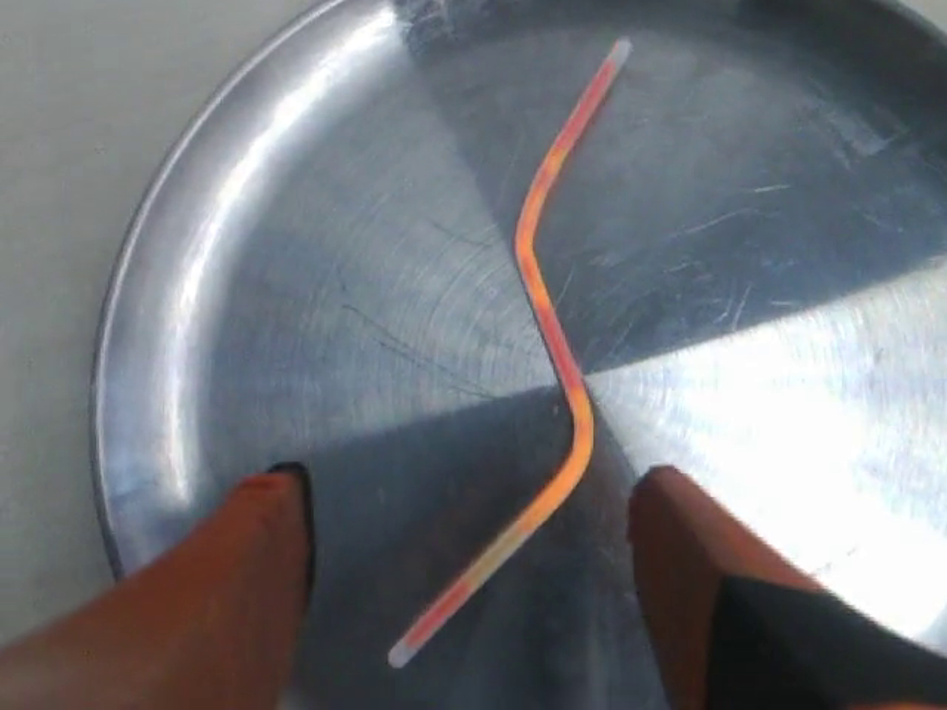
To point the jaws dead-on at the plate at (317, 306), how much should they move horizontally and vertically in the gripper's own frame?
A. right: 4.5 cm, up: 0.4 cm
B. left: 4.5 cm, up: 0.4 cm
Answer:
B.
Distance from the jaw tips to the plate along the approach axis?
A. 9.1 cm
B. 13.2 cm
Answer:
A.
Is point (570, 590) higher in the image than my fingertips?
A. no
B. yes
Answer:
A.
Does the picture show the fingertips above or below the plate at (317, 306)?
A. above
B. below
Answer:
B.
